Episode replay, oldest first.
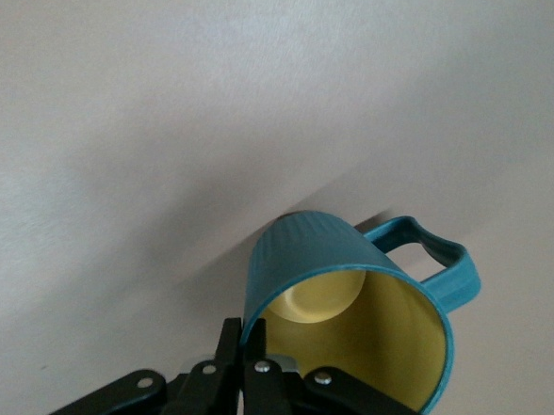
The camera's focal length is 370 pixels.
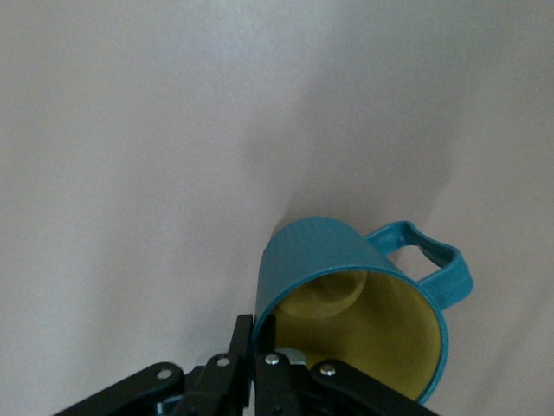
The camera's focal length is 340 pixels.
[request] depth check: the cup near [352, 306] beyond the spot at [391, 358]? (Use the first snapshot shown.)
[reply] Yes.
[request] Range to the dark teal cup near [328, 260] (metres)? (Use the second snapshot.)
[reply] 0.143 meters.
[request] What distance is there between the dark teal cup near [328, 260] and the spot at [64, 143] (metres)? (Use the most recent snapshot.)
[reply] 0.185 meters.
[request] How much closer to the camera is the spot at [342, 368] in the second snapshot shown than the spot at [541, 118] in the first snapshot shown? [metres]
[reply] 0.120 meters.
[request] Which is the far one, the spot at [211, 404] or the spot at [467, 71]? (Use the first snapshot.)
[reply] The spot at [467, 71].
